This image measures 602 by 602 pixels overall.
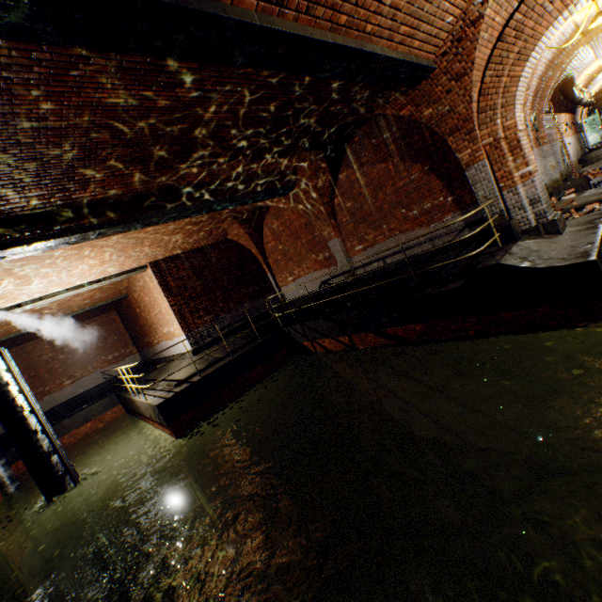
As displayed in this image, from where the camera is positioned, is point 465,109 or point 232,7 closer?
point 232,7

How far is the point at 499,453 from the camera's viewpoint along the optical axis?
7.21 metres

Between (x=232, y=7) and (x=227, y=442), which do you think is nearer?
(x=232, y=7)

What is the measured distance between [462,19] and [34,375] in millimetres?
22400

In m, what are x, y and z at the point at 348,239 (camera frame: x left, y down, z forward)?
(-1.70, -2.21, 10.78)

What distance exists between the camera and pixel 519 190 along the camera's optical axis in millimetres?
6855

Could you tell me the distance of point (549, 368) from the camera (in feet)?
19.3

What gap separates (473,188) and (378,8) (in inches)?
185

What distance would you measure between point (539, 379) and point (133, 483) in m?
18.4

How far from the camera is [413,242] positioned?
30.1ft

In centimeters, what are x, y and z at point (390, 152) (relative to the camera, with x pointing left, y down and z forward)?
(-257, -423, 860)

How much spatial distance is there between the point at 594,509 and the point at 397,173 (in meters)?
8.64

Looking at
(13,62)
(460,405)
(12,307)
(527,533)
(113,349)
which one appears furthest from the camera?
(113,349)

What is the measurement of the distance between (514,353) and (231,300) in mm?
10283

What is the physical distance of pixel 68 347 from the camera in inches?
685

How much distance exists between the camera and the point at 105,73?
3.30 m

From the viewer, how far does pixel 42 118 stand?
3.71 metres

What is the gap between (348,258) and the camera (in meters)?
11.1

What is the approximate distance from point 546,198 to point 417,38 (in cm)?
470

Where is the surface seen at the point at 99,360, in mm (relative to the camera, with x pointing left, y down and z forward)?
(12170, 3603, 18156)

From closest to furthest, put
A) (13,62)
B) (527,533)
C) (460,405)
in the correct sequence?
1. (13,62)
2. (527,533)
3. (460,405)

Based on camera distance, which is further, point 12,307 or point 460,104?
point 12,307

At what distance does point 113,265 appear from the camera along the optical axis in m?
10.3
